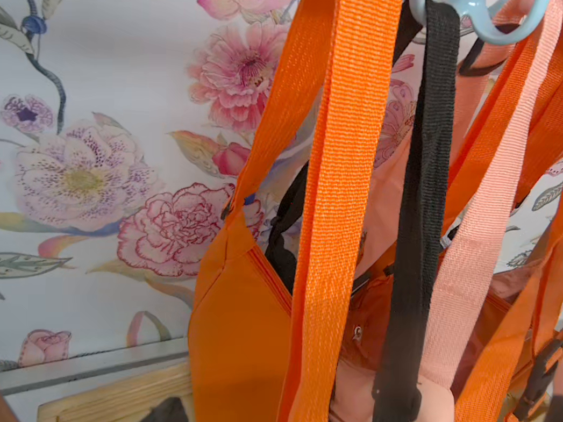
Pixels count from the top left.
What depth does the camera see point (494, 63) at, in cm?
Approximately 18.6 centimeters
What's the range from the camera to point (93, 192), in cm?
Approximately 40.9 centimeters
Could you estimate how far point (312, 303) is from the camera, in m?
Approximately 0.158 meters
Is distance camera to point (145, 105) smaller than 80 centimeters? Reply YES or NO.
YES
